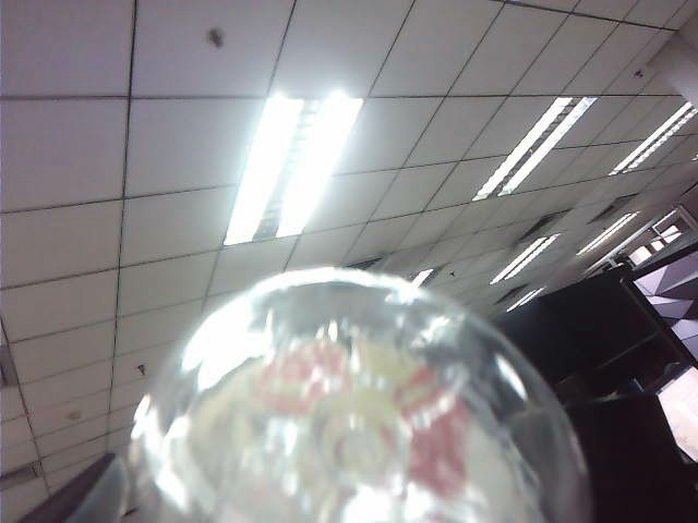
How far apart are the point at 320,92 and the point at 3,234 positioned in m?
1.479

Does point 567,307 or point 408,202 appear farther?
point 408,202

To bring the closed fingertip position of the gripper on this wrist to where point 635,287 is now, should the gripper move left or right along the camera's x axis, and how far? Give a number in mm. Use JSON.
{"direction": "right", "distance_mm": 735}

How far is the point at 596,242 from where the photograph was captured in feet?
21.848

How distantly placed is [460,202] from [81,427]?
3.511 meters

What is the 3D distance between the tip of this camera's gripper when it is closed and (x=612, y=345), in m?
1.494

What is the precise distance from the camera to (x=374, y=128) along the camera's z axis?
265.0cm

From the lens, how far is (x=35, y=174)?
75.58 inches

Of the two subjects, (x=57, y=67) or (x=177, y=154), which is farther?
(x=177, y=154)

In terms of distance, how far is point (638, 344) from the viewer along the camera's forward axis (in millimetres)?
1432

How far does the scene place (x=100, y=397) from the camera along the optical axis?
3694mm

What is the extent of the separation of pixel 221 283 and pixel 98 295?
725 millimetres

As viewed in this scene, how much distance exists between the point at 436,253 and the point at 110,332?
2798 millimetres

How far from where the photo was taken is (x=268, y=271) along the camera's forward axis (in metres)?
3.372

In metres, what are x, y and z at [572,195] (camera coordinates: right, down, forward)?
(2.147, -0.676, 4.994)

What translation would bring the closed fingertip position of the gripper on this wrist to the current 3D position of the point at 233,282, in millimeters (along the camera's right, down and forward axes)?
(-813, 94, 3175)

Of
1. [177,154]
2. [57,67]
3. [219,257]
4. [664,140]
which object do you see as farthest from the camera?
[664,140]

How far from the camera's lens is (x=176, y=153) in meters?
2.150

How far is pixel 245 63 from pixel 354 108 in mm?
648

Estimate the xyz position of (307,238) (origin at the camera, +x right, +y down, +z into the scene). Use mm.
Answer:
(-341, -164, 3277)

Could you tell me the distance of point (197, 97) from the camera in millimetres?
1961

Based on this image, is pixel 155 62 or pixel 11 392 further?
pixel 11 392

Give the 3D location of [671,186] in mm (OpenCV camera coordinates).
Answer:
(3913, -951, 6222)

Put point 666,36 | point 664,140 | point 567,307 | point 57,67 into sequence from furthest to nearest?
point 664,140, point 666,36, point 57,67, point 567,307

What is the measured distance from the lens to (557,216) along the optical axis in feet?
17.294

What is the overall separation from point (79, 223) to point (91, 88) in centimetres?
73.6

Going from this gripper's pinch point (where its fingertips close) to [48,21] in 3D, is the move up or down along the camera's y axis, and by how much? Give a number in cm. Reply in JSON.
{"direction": "up", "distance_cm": 76.8}
